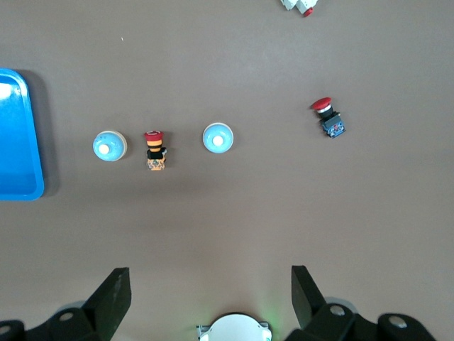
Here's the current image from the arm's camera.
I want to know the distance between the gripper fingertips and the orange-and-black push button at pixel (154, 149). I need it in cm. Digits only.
43.2
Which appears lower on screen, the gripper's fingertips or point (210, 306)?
point (210, 306)
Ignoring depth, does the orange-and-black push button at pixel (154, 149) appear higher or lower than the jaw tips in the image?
higher
